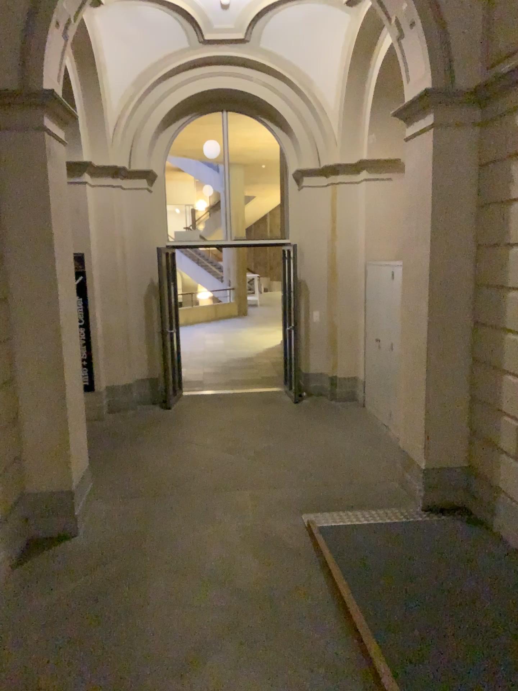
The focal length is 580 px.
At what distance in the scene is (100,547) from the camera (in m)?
4.02

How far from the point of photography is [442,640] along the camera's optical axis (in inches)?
109

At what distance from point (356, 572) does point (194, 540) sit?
47.6 inches

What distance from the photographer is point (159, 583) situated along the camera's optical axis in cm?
359

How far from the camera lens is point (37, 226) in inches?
156

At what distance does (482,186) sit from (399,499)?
2484 mm

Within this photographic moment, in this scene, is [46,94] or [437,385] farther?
[437,385]

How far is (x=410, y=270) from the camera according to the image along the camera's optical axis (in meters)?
4.44

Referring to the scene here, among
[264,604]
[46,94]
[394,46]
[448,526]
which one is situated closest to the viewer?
[264,604]

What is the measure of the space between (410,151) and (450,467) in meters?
2.44

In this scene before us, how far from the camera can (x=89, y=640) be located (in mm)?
3082

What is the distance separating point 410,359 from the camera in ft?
14.9

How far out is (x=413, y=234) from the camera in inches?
172

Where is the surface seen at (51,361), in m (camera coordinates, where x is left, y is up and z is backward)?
(1.47, -0.17, -4.10)

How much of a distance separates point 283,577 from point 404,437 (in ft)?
5.76

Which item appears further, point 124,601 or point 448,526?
point 448,526

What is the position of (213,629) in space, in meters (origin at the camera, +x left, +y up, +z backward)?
(0.24, -1.59, -3.15)

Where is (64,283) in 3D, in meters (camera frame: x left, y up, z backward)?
(1.39, 0.39, -4.14)

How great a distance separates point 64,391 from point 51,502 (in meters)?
0.82

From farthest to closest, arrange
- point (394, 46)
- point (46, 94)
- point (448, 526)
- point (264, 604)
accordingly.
point (394, 46), point (448, 526), point (46, 94), point (264, 604)

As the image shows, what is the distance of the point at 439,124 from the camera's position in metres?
4.10

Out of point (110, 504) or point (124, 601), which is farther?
point (110, 504)

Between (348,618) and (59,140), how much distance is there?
3560 millimetres
